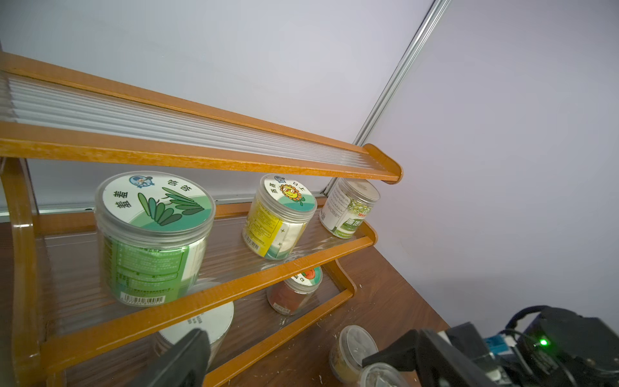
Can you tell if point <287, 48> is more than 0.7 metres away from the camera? no
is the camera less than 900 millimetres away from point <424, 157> yes
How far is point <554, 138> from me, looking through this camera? Around 52.6 centimetres.
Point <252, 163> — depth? Somewhere near 18.4 centimetres.
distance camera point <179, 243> The camera is 17.6 centimetres from point <179, 243>.
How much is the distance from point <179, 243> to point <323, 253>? It's about 23.0 centimetres.
